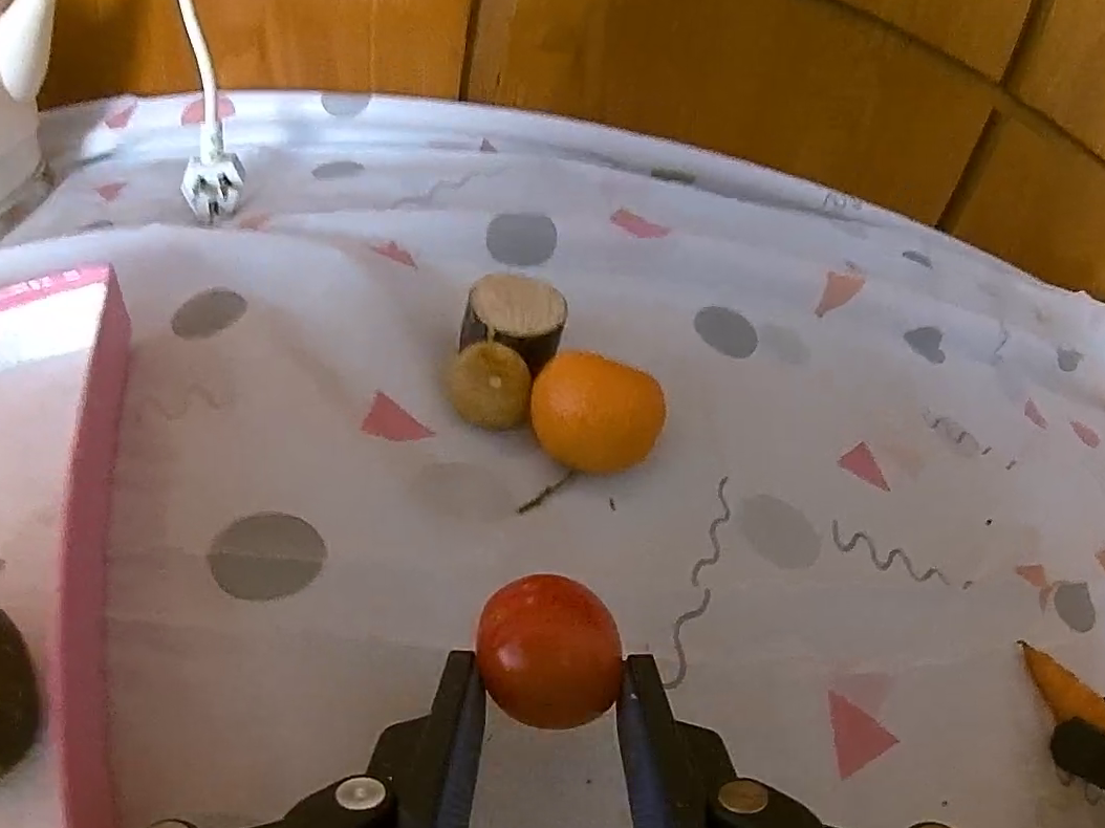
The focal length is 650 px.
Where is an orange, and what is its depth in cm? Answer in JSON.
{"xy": [596, 411], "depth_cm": 18.2}
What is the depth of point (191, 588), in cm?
14.3
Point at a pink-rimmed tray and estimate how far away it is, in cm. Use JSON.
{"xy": [2, 378], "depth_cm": 17.1}
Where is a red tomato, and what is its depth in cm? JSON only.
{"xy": [549, 648], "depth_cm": 11.3}
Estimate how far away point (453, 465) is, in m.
0.19
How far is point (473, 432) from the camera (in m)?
0.20
